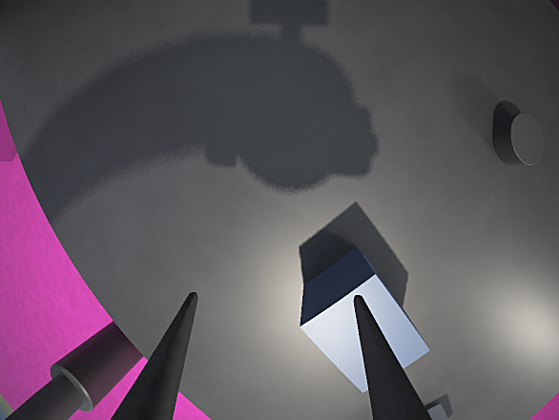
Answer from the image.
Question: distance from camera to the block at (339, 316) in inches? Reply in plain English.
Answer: It's 5.9 in away.

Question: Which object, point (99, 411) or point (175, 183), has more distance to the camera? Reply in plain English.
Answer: Probably point (99, 411).

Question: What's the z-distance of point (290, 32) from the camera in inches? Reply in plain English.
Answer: Approximately 7.7 in.

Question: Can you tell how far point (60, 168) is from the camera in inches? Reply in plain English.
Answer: Maybe 9.3 in.

